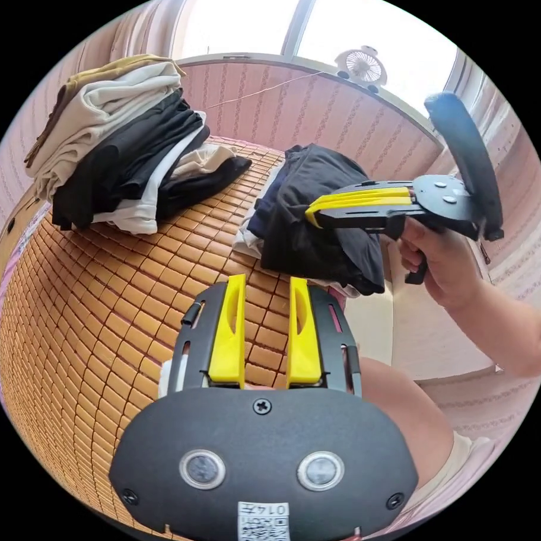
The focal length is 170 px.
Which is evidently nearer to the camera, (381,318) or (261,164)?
(261,164)

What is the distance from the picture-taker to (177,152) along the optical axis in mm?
268

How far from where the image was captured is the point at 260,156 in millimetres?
501

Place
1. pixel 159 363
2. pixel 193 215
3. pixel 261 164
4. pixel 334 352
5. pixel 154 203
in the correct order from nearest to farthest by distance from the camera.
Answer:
pixel 334 352 → pixel 159 363 → pixel 154 203 → pixel 193 215 → pixel 261 164

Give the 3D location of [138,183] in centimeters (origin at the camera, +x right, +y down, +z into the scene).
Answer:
(-21.2, -14.2, 19.7)

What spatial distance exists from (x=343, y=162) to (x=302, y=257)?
28.8 cm

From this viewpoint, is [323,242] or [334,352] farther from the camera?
[323,242]

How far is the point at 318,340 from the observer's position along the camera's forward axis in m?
0.07

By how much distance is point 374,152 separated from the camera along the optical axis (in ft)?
2.74

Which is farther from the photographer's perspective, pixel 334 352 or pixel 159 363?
pixel 159 363

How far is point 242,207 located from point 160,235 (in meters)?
0.18

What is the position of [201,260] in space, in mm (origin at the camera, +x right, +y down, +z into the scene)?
(-118, -18, 274)

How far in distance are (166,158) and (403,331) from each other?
1.50 m

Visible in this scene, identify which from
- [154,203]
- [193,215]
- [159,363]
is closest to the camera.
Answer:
[159,363]

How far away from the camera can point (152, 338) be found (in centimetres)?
19.6

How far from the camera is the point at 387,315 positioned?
3.604ft

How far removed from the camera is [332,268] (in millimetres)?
241

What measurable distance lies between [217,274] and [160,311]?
0.357 ft

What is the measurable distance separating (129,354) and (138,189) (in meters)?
0.26

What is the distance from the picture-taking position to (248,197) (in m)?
0.38

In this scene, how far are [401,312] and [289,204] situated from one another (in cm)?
132.8

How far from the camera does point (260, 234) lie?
10.14 inches

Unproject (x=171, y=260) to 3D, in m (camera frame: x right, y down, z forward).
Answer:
(-0.173, -0.018, 0.261)
